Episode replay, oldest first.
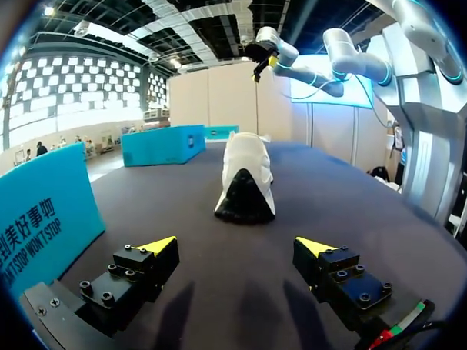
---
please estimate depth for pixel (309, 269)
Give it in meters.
around 0.07 m

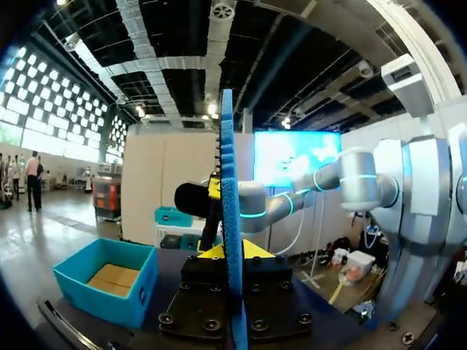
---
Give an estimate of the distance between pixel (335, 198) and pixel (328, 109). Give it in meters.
around 4.34 m

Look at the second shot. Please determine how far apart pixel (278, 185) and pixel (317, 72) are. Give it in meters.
around 4.07 m

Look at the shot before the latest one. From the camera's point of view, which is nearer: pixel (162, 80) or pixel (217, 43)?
pixel (217, 43)

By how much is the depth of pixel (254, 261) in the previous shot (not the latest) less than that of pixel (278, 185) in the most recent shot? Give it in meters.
1.65 m

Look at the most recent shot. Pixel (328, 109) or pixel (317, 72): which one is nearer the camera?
pixel (317, 72)

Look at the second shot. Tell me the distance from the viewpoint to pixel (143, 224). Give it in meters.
around 2.16 m

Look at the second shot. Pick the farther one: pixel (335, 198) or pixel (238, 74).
pixel (238, 74)

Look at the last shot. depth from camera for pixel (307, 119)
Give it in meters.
around 5.69 m

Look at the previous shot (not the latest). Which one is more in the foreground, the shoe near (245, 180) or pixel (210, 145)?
the shoe near (245, 180)

